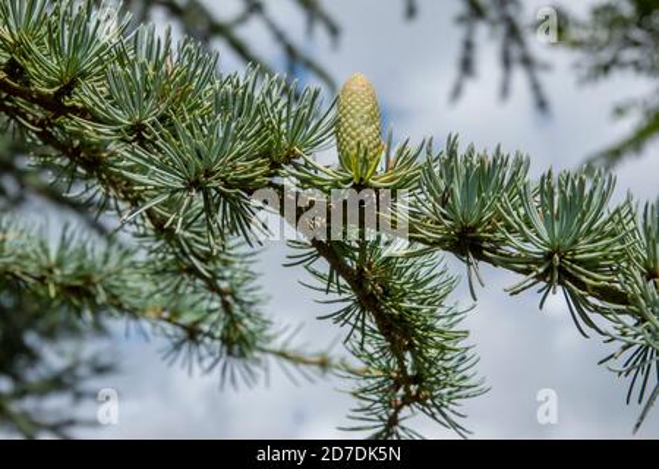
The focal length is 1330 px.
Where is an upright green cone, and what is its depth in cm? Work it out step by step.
Pixel: (359, 128)
Edges: (356, 74), (360, 181)
Apparent size = sqrt((360 - 356)**2 + (181 - 74)**2) = 107 px
Real size ~ 3.5 cm
Depth = focal length * real size / apparent size = 1330 * 3.5 / 107 = 43.5 cm
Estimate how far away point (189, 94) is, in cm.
45.4
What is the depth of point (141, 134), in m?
0.45
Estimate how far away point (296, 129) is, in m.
0.44
